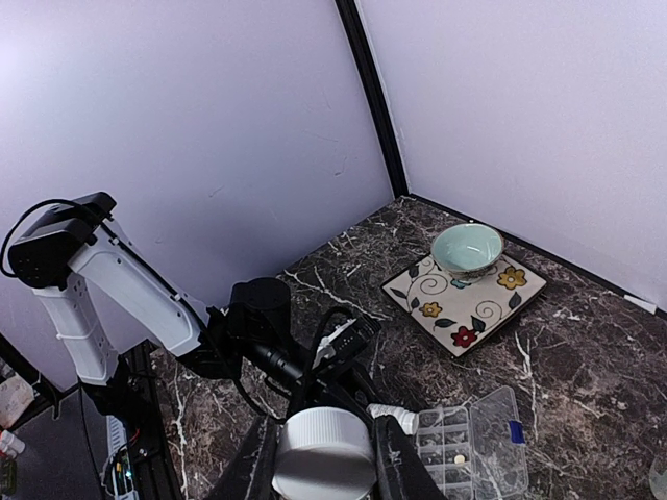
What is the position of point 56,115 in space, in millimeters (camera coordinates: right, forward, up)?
(-478, 483, 243)

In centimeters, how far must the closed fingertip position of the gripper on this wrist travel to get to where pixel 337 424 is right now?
1.6

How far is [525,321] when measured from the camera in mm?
469

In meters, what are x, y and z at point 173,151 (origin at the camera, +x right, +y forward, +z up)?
(-0.287, 0.623, 0.190)

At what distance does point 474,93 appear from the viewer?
21.37 inches

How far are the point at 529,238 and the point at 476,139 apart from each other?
0.212 m

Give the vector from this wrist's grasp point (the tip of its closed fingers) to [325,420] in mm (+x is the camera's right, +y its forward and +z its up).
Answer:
(0, -12, 10)

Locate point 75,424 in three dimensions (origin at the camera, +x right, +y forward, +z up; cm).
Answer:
(-52.0, 56.1, -36.3)

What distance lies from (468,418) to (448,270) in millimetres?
220

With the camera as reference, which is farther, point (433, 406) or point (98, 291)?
point (98, 291)

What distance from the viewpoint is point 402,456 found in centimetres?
7.0

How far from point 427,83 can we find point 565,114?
11.47 inches

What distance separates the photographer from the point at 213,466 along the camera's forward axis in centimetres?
43.8

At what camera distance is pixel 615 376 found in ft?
1.114

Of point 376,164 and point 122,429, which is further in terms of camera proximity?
point 376,164

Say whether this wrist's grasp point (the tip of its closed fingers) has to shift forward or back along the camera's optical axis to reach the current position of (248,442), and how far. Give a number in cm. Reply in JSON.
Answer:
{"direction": "back", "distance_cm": 1.7}

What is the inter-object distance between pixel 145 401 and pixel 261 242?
1.370 ft

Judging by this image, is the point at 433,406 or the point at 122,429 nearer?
the point at 433,406

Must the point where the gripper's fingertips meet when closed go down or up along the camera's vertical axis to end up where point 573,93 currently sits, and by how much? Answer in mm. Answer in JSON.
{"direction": "up", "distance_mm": 271}

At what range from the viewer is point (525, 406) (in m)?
0.370

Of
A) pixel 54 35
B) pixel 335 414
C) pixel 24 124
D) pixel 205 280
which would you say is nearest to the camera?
pixel 335 414

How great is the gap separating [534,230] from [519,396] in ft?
1.081

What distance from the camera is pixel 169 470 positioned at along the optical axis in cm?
44.1

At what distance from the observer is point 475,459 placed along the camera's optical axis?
1.128ft

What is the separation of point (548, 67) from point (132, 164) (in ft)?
2.341

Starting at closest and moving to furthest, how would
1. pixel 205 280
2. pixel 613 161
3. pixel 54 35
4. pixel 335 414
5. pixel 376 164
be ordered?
pixel 335 414, pixel 613 161, pixel 54 35, pixel 205 280, pixel 376 164

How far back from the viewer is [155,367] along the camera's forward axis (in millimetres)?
647
